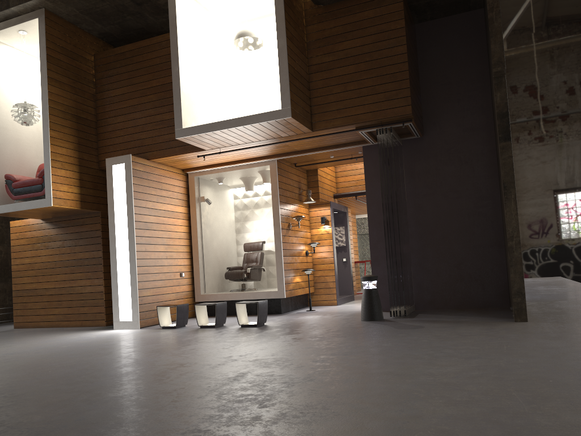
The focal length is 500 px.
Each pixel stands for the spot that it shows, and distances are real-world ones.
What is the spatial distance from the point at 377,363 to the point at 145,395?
1.94m

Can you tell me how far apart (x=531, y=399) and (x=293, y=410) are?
4.62 feet

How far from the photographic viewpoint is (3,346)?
746 centimetres

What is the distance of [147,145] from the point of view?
370 inches

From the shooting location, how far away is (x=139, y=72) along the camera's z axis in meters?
9.49

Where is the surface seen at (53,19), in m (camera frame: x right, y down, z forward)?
(-4.27, -4.02, 9.04)

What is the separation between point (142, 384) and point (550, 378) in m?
3.08

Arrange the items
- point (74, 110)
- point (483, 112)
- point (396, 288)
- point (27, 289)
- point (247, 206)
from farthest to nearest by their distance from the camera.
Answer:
point (247, 206) → point (27, 289) → point (74, 110) → point (483, 112) → point (396, 288)

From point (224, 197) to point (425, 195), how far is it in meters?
4.77

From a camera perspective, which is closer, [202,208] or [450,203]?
[450,203]

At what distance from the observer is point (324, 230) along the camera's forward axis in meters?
11.2

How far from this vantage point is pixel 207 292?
34.7 ft

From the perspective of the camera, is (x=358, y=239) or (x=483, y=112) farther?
(x=358, y=239)

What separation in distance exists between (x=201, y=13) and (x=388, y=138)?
13.2 ft

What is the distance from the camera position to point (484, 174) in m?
8.48

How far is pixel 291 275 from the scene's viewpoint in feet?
32.9

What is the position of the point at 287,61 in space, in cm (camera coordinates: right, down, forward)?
(-5, -266, 734)

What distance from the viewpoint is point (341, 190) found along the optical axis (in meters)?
12.5

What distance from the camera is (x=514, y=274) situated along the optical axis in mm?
6444

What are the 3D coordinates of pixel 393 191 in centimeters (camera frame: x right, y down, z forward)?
(165, -83, 806)

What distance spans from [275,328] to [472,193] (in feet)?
13.4

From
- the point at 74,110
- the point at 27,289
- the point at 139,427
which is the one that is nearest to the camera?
the point at 139,427
